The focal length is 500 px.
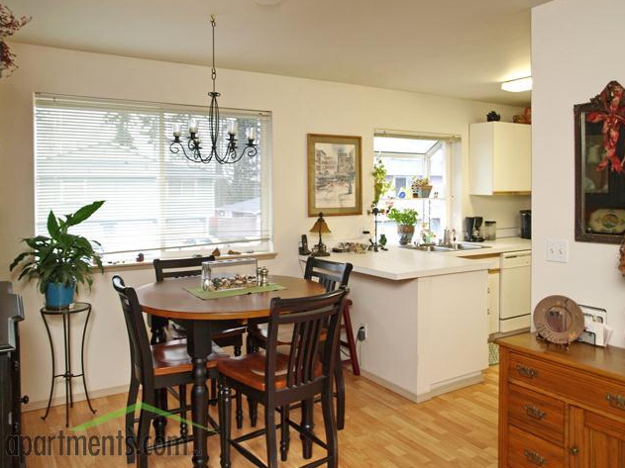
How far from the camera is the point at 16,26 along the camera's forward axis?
2.51 m

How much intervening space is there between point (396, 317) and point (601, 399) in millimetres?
1659

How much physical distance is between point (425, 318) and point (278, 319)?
63.2 inches

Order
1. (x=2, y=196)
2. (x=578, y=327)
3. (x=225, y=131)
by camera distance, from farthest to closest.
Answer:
1. (x=225, y=131)
2. (x=2, y=196)
3. (x=578, y=327)

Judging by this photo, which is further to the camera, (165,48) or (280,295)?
(165,48)

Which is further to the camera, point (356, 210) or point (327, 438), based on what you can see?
point (356, 210)

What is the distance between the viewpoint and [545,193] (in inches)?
106

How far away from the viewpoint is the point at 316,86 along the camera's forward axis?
446 cm

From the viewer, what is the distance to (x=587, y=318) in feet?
7.80

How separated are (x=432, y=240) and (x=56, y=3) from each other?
13.1 ft

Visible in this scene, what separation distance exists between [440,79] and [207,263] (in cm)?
283

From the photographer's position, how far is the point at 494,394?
3.55m

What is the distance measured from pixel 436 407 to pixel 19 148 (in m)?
3.25

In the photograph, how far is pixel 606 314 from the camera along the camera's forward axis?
7.90 feet

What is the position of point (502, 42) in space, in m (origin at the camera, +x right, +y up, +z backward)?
(1.29, 1.30, -3.41)

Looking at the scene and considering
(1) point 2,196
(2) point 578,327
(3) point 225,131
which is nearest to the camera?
(2) point 578,327

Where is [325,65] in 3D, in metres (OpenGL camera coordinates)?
(0.10, 1.33, -3.97)

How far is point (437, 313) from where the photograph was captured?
3472 mm

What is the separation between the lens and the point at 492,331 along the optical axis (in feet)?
15.8

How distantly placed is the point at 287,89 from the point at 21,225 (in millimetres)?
2299

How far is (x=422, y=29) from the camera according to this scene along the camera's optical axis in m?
3.14

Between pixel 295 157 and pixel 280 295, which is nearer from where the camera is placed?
pixel 280 295

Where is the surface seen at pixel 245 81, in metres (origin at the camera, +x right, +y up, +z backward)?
(-0.55, 1.25, -4.13)
